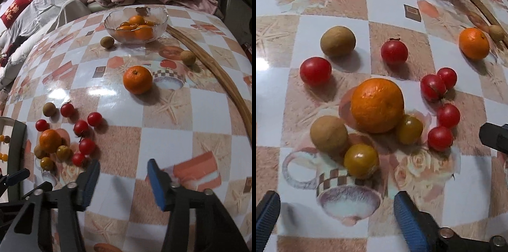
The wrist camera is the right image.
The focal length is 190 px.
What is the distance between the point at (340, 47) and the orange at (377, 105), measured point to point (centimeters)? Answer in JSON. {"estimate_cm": 5.7}
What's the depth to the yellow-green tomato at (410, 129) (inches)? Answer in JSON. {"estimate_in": 5.4}
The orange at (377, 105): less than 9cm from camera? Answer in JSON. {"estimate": false}
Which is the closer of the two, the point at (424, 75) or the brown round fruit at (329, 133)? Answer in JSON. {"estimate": "brown round fruit at (329, 133)"}
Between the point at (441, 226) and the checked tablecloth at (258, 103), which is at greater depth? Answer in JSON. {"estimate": "point at (441, 226)"}
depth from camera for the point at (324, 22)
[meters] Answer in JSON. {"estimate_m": 0.157}
